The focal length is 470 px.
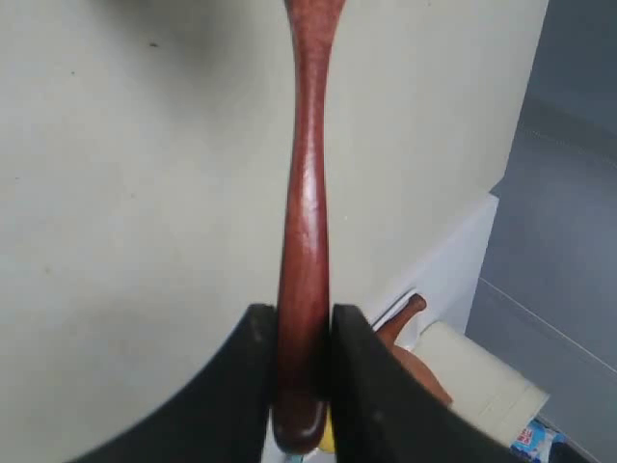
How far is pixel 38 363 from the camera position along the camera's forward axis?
10.69 inches

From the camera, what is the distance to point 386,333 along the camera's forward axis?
1.954 ft

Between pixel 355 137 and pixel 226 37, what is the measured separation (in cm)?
15.7

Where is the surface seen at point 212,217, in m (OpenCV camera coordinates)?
(-0.062, 0.004, 0.313)

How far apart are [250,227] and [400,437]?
0.287m

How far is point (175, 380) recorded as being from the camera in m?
0.375

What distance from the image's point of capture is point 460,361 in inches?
28.85

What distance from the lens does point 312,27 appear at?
0.113 m

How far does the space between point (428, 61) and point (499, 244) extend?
0.989 metres

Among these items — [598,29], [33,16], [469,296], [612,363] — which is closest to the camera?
[33,16]

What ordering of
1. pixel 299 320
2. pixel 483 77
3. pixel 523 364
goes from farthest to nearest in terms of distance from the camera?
pixel 523 364 > pixel 483 77 > pixel 299 320

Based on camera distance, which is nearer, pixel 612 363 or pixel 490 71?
pixel 490 71

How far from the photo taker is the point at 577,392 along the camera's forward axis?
4.841 feet

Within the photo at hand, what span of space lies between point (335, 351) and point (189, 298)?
0.836ft

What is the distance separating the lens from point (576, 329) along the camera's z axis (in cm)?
129.1

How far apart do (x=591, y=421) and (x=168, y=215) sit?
1715mm

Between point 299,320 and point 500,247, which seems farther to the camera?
point 500,247

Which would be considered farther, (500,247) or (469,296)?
(500,247)

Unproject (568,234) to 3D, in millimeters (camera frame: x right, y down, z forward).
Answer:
(589, 52, 1082)

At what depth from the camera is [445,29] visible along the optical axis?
0.396 meters

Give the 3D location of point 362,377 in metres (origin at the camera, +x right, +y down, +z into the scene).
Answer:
(0.009, 0.029, 0.083)

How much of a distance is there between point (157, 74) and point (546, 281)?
1.247m

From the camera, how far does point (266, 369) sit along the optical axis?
3.57 inches
